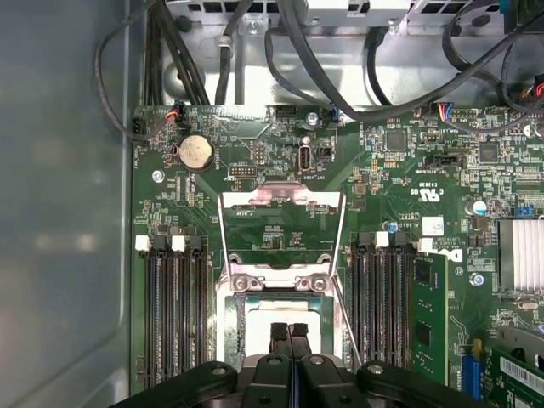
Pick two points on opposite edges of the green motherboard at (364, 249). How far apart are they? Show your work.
Physical span ≈ 21.8 cm
Edge pixels: (136, 249), (508, 249)
Span in the image = 508 - 136 = 372 px
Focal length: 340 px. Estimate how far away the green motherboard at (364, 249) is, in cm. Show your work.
Distance from the camera = focal length * physical span / span in the image = 340 * 21.8 / 372 = 19.9 cm
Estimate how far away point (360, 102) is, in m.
0.222
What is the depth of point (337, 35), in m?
0.223
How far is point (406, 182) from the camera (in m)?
0.207
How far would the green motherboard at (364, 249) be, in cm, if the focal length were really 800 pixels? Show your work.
Distance from the camera = focal length * physical span / span in the image = 800 * 21.8 / 372 = 46.9 cm
